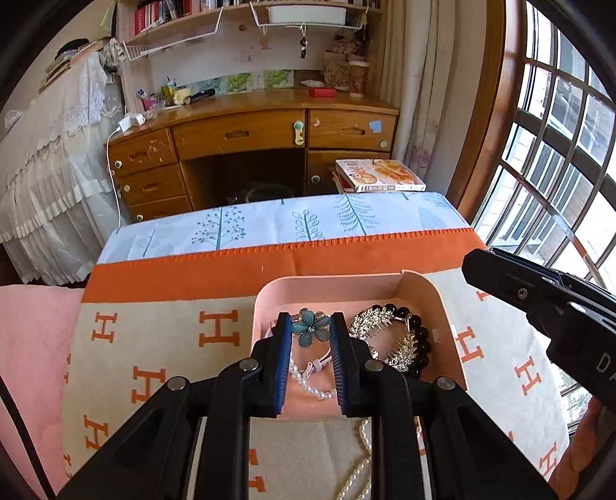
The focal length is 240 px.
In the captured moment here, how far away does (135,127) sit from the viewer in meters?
0.66

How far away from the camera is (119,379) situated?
0.18m

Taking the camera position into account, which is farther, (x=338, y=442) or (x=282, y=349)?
(x=338, y=442)

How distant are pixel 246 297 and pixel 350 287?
4.53 inches

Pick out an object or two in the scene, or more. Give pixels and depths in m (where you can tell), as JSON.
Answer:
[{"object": "pale blue sheet", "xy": [269, 227], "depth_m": 0.339}, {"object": "barred window", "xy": [558, 153]}, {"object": "blanket", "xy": [153, 327], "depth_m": 0.226}, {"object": "silver leaf comb", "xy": [375, 321], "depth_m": 0.220}, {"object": "pink cloth", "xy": [34, 327]}, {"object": "wooden desk", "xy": [250, 130], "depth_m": 0.723}]

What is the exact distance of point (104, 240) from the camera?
2.686ft

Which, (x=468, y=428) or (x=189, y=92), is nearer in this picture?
(x=468, y=428)

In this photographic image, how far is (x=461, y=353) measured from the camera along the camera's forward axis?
0.21 metres

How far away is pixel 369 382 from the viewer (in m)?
0.07

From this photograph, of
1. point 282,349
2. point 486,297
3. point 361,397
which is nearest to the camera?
point 361,397

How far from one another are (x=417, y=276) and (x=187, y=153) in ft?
2.88

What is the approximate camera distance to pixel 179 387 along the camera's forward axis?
2.47 inches

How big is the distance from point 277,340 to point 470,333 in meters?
0.25

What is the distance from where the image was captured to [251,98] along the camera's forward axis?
0.78m

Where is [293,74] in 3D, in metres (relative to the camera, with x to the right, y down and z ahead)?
(-0.069, -0.986, 0.959)

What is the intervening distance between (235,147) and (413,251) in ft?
2.40

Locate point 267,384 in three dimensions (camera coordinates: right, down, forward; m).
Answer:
(-0.013, 0.042, 0.072)

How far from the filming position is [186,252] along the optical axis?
306mm
